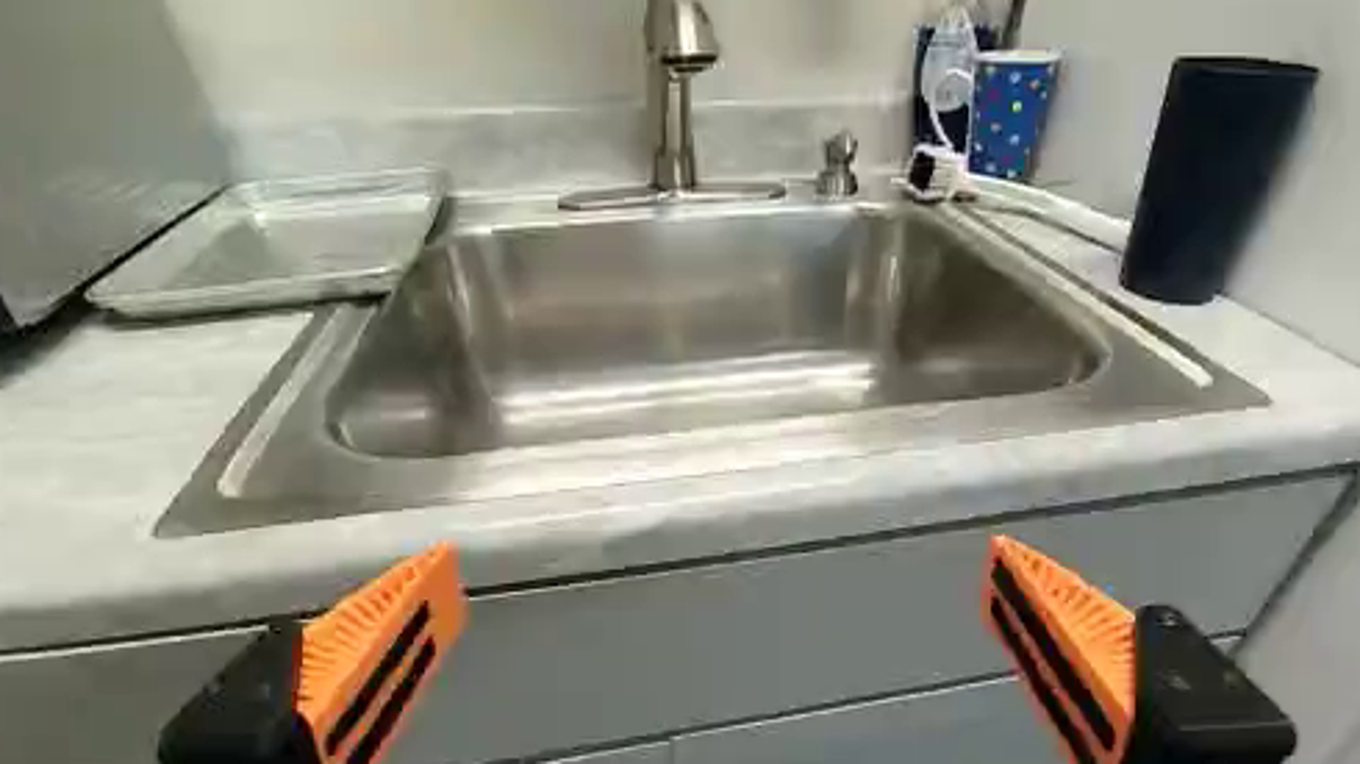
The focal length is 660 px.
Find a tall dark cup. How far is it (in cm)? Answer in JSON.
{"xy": [1219, 181], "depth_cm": 47.2}
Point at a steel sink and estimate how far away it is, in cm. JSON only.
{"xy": [706, 393], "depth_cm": 78.3}
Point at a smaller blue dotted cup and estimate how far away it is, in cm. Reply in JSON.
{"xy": [1008, 118], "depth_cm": 71.1}
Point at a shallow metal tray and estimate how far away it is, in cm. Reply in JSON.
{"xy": [278, 240], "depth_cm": 67.5}
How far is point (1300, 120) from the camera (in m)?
0.461
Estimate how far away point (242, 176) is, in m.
0.737
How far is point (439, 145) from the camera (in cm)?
76.5
